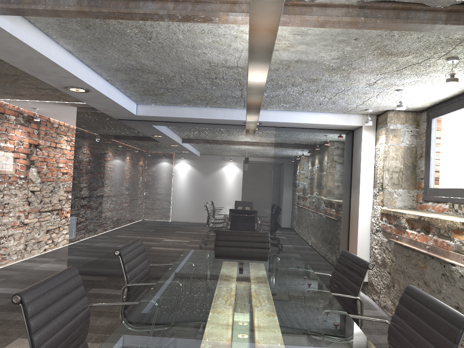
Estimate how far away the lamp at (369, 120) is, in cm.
447.0
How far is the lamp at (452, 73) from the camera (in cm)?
267.8
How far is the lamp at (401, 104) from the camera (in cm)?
355.0
